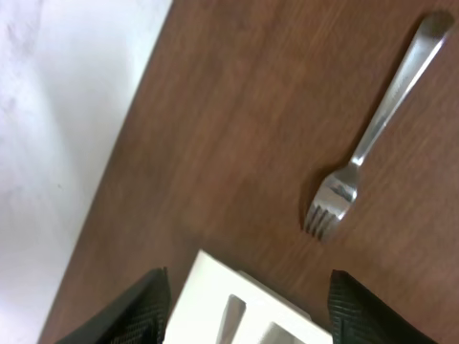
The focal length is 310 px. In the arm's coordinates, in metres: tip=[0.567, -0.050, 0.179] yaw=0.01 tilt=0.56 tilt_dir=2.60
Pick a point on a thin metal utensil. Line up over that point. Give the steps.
Thin metal utensil: pixel (337, 194)
Going straight down, the gripper lands at: (348, 187)
Error right in the image ≈ -0.008 m
Error up in the image ≈ -0.006 m
Image right, in the arm's axes = (cos(yaw), sin(yaw)) = (cos(0.01), sin(0.01)) = (1.000, 0.010)
Image up, in the arm's axes = (-sin(yaw), cos(yaw)) = (-0.010, 1.000)
Move = error right · image right + error up · image up = -0.008 · (1.000, 0.010) + (-0.006) · (-0.010, 1.000) = (-0.008, -0.006) m
Goal = tip + move = (0.567, -0.050) + (-0.008, -0.006) = (0.559, -0.056) m
Distance to move = √((-0.008)² + (-0.006)²) = 0.010 m
Lined up already (within 0.02 m)? 0.010 < 0.02, so yes
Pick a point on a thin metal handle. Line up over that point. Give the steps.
Thin metal handle: pixel (436, 24)
Going straight down, the gripper lands at: (348, 187)
Error right in the image ≈ 0.051 m
Error up in the image ≈ 0.117 m
Image right, in the arm's axes = (cos(yaw), sin(yaw)) = (cos(0.01), sin(0.01)) = (1.000, 0.010)
Image up, in the arm's axes = (-sin(yaw), cos(yaw)) = (-0.010, 1.000)
Move = error right · image right + error up · image up = 0.051 · (1.000, 0.010) + 0.117 · (-0.010, 1.000) = (0.050, 0.118) m
Goal = tip + move = (0.567, -0.050) + (0.050, 0.118) = (0.617, 0.068) m
Distance to move = √(0.050² + 0.118²) = 0.128 m
Lined up already (within 0.02 m)? 0.128 ≥ 0.02, so no
